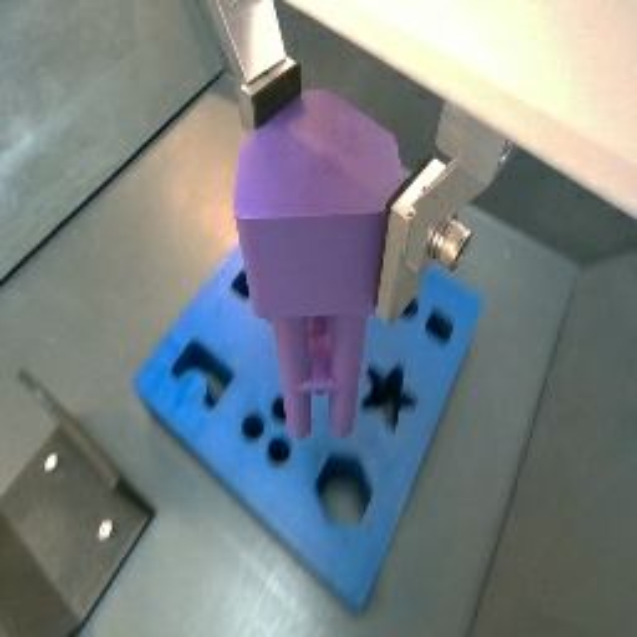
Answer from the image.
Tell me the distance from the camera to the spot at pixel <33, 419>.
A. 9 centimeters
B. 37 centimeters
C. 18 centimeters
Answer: B.
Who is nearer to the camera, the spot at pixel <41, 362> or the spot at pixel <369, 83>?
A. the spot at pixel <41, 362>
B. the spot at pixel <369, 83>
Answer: A.
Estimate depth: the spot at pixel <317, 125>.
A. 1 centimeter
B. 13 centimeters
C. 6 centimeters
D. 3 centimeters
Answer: B.
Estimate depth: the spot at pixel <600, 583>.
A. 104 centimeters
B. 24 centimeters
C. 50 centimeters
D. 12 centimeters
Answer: B.
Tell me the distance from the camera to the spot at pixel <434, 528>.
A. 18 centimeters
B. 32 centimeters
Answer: B.
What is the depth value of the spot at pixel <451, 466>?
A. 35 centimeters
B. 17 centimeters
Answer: A.
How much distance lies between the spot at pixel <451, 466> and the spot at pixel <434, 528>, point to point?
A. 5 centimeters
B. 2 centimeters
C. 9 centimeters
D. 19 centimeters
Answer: A.
